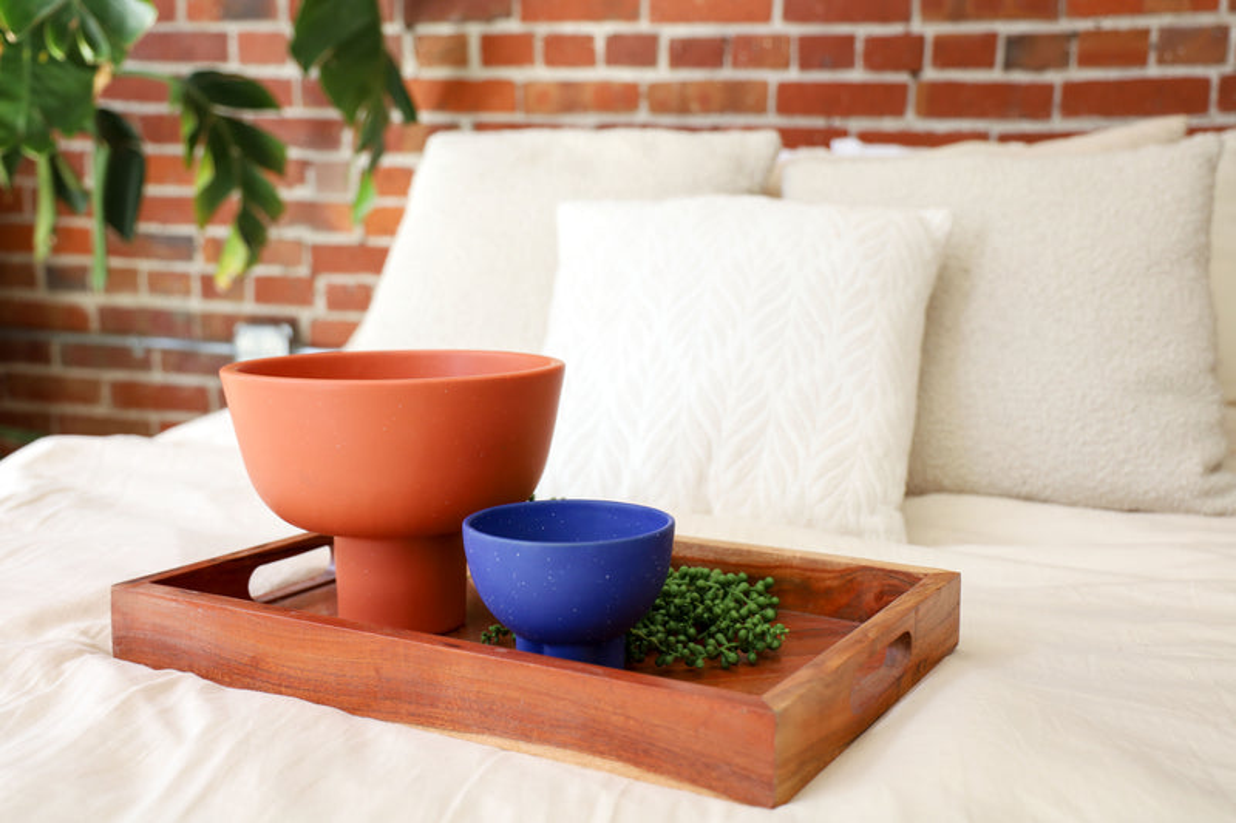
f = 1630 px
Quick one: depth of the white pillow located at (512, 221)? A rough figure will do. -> 191cm
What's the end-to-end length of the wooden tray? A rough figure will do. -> 49cm
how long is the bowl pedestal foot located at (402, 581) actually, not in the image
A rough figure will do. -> 9cm
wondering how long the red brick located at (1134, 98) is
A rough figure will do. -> 20cm
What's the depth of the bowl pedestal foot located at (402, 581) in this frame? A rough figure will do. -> 111cm
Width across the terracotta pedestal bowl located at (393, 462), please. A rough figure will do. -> 20cm
